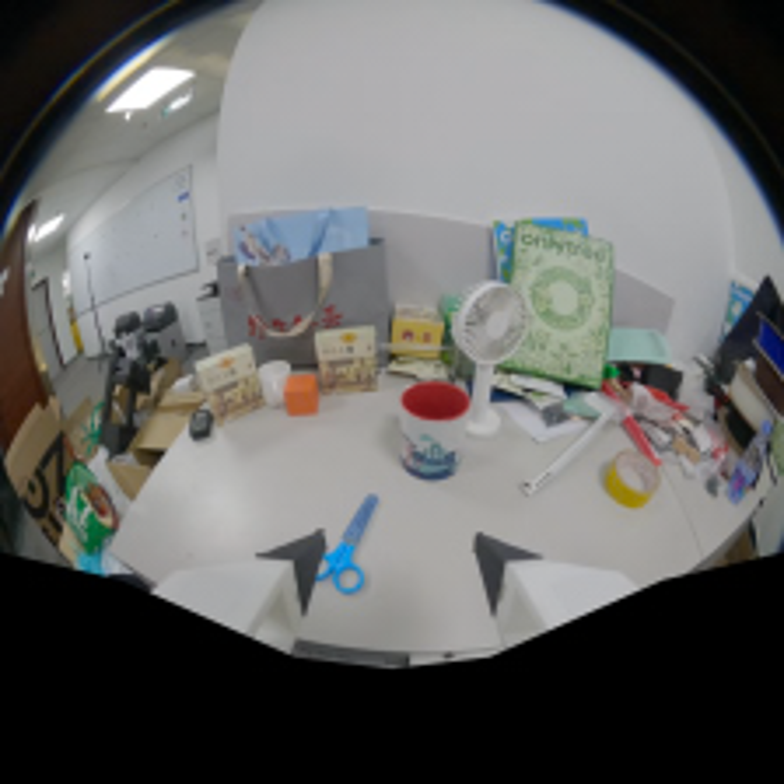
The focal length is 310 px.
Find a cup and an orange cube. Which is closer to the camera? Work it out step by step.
Cup: at (425, 449), depth ≈ 33.6 cm
Orange cube: at (299, 393), depth ≈ 46.0 cm
Compare the depths: 33.6 < 46.0
Answer: cup
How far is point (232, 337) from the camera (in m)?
0.561
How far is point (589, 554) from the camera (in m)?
0.243
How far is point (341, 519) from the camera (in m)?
0.314
